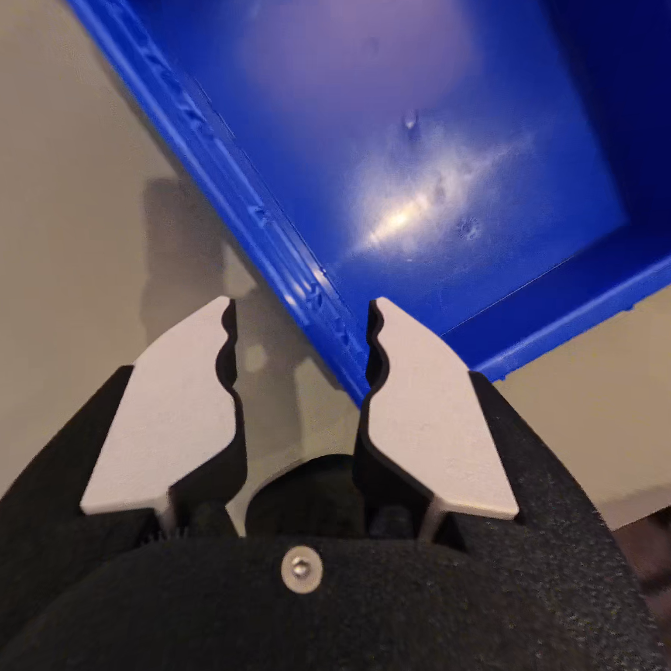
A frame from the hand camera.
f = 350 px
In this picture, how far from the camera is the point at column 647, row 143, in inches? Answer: 8.1 inches.
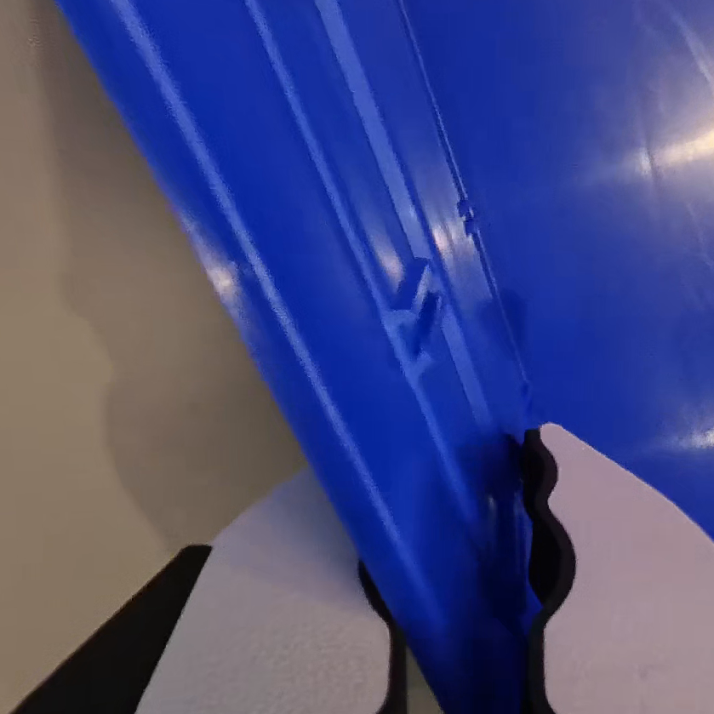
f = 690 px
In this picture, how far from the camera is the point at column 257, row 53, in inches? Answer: 3.3 inches.
